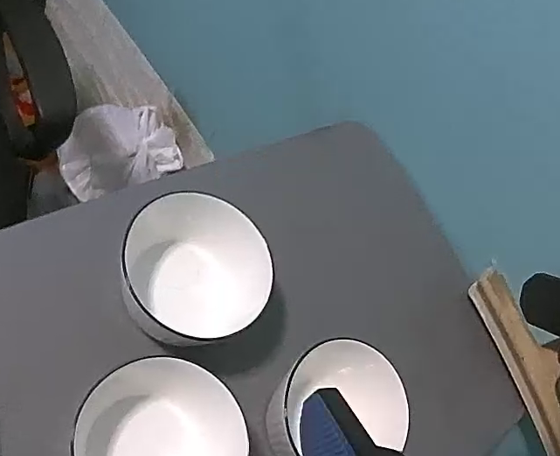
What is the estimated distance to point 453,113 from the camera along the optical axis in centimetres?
54.7

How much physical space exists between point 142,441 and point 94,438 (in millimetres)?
35

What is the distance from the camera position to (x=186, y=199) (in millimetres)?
398

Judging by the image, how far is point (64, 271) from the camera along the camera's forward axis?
1.254 ft

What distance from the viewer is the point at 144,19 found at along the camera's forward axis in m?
0.88

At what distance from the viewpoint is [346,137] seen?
1.985 feet

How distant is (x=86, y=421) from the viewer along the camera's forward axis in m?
0.30

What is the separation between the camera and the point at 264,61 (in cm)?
72.4

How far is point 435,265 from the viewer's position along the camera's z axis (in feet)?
1.89

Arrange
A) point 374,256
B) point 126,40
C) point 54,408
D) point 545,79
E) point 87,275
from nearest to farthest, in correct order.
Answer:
1. point 54,408
2. point 87,275
3. point 545,79
4. point 374,256
5. point 126,40

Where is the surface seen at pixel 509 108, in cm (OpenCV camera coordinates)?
(23.6, -11.6, 49.7)

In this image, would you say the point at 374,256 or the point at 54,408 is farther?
the point at 374,256

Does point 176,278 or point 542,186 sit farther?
point 542,186

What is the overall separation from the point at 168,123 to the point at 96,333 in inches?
24.99

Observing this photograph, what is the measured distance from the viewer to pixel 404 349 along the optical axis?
502mm

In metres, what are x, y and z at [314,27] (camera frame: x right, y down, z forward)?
(0.053, -0.245, 0.639)

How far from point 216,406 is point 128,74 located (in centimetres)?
79.8

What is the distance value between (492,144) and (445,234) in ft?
0.41

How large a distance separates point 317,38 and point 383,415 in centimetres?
44.4

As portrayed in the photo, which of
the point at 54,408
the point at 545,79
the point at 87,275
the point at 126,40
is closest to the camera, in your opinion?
the point at 54,408

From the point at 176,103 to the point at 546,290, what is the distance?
818mm

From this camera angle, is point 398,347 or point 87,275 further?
point 398,347

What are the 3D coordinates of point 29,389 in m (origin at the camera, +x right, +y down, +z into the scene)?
(-0.168, 0.112, 0.329)
